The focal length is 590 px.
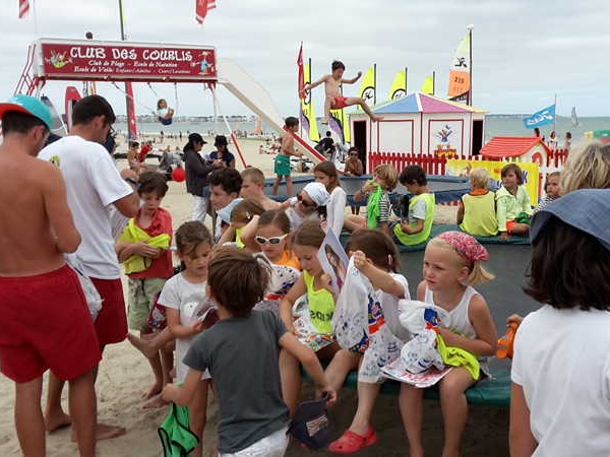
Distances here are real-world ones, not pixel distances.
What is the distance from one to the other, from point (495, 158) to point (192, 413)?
9.69 metres

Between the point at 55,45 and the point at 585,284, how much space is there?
10.7 m

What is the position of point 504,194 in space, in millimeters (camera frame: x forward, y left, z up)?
(6020, -2083, 355)

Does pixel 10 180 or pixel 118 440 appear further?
pixel 118 440

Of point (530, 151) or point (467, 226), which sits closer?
point (467, 226)

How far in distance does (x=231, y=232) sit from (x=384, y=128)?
12512 mm

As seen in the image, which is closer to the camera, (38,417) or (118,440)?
(38,417)

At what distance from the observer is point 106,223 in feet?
10.4

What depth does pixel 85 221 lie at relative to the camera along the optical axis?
121 inches

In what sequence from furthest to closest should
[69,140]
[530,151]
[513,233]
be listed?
[530,151] → [513,233] → [69,140]

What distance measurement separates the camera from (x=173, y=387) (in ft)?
7.52

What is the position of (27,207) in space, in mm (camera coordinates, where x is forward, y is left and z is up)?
(2581, 1171, 88)

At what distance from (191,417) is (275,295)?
2.60 feet

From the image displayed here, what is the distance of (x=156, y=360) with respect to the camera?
395 centimetres

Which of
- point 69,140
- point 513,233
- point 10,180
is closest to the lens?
point 10,180

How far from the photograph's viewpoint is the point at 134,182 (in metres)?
5.07

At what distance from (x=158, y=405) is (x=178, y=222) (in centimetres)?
679

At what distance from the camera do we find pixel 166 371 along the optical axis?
12.8ft

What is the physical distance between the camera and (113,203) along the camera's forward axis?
3.06m

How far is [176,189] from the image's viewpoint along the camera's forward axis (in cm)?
1623

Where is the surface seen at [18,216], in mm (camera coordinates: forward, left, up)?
(2577, 1207, 49)

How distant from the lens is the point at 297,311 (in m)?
3.23

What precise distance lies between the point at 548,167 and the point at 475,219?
5507 millimetres
